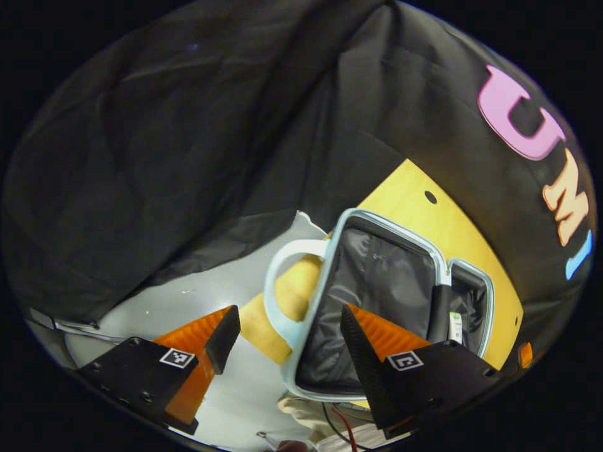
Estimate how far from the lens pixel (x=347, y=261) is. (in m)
Somewhere near 0.267 m.
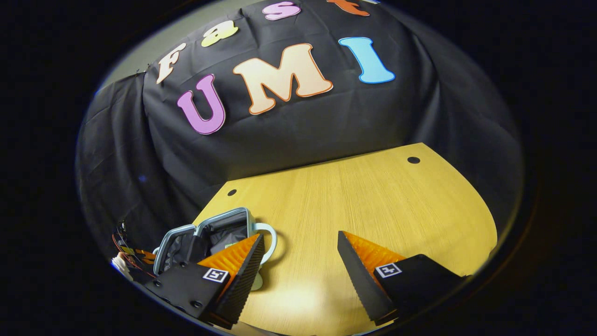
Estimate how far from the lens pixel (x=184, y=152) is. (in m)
Somewhere near 0.693 m.
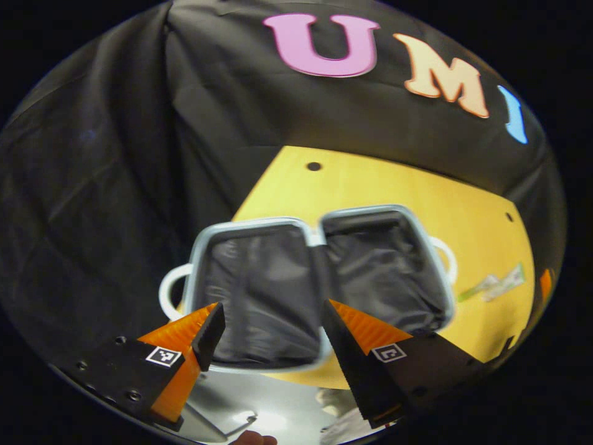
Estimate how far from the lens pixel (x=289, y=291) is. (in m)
Somewhere near 0.301 m.
